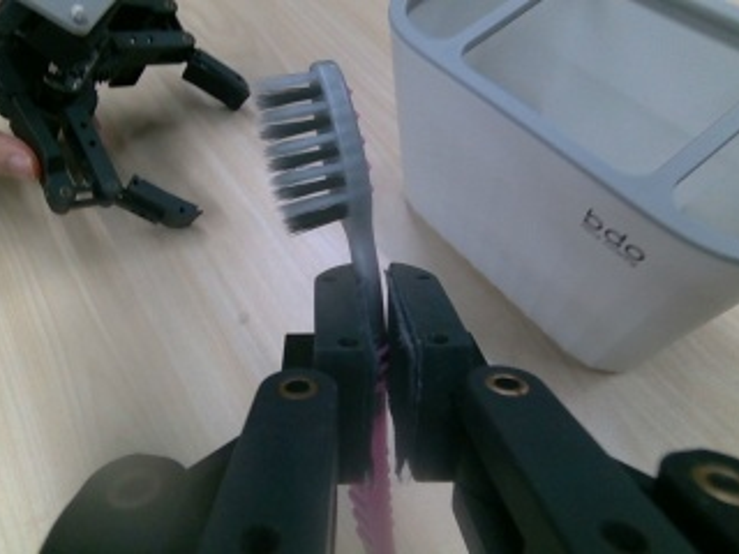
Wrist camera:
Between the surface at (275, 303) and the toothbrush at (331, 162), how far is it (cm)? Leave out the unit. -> 17.3
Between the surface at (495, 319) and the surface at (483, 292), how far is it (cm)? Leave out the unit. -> 1.5
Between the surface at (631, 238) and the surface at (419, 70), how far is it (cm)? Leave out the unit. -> 8.9
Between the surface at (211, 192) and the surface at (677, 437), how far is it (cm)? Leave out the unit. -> 26.0
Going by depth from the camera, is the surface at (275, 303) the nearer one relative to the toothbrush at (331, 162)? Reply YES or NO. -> NO
